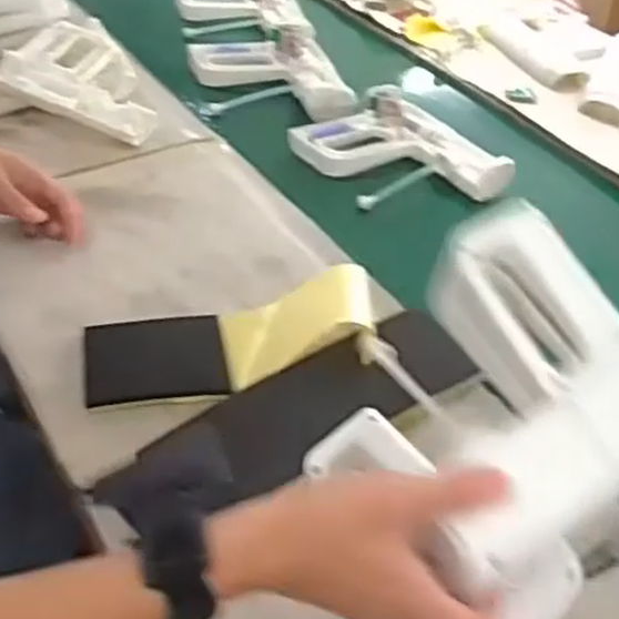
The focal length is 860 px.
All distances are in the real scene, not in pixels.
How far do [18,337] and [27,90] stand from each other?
383mm

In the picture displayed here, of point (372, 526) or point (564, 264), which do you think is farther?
point (564, 264)

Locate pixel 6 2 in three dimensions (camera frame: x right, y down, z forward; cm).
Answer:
(-38.2, -38.6, 104.1)

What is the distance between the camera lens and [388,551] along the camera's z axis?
0.436 metres

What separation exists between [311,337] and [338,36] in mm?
759

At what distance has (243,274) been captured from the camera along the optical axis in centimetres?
82.4

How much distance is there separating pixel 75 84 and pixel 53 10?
0.964 ft

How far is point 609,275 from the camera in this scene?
41.04 inches

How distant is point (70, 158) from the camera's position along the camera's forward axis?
3.342 ft

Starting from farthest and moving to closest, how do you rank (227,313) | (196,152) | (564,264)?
(196,152) > (227,313) > (564,264)

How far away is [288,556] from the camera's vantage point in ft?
1.404

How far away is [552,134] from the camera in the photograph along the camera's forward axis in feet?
3.630

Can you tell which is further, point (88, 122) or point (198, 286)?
point (88, 122)

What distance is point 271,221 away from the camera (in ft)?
2.896

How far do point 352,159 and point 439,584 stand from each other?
25.94 inches

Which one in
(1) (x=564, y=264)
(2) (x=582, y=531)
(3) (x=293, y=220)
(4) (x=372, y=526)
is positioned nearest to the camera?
(4) (x=372, y=526)

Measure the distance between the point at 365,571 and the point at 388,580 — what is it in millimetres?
13

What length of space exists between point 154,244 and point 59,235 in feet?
0.312

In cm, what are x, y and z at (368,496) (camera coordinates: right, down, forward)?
(2.9, 9.2, 43.6)

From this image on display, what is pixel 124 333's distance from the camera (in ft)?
2.479

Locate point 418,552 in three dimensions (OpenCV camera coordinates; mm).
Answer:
(54, 120, 439)

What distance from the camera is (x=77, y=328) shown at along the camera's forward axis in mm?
749

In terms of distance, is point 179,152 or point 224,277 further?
point 179,152
